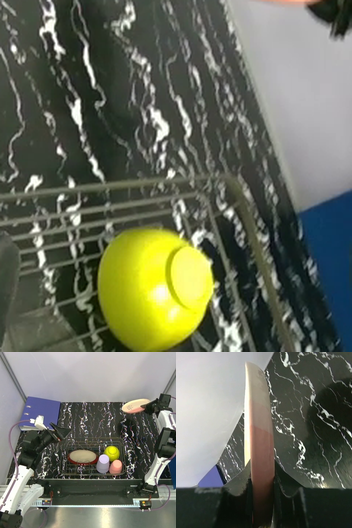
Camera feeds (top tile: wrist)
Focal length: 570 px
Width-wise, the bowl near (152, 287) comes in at 10.0 centimeters.
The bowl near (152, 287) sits 46.4 centimeters from the camera.
